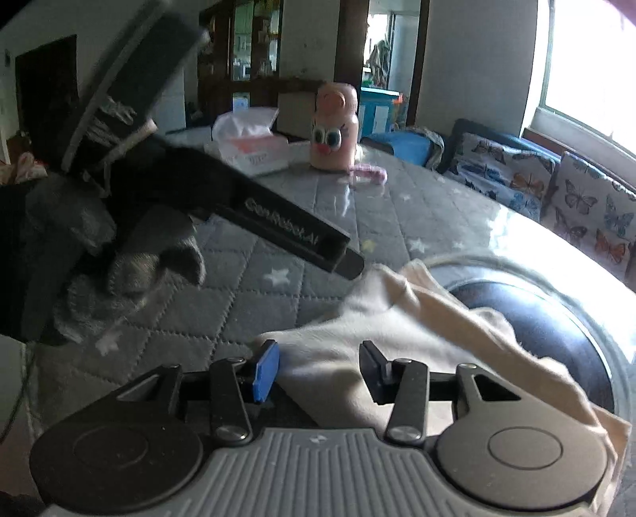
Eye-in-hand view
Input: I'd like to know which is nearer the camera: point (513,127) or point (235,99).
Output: Point (513,127).
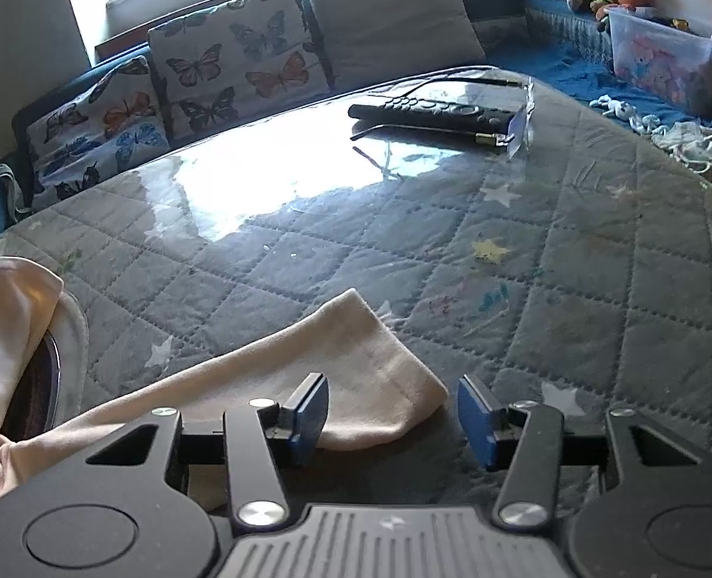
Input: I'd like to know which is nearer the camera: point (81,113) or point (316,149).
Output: Point (316,149).
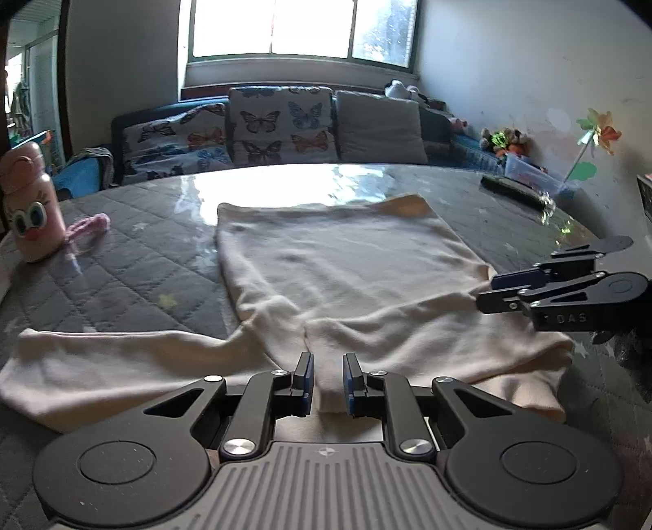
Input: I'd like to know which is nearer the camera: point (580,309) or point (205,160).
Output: Point (580,309).
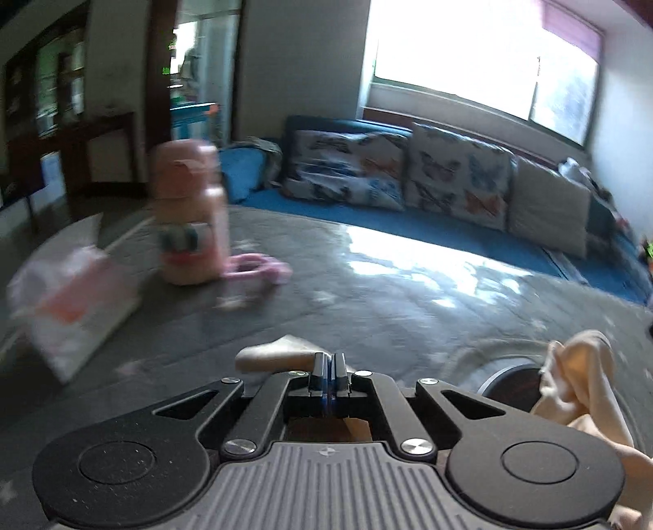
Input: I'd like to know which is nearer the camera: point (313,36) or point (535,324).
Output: Point (535,324).
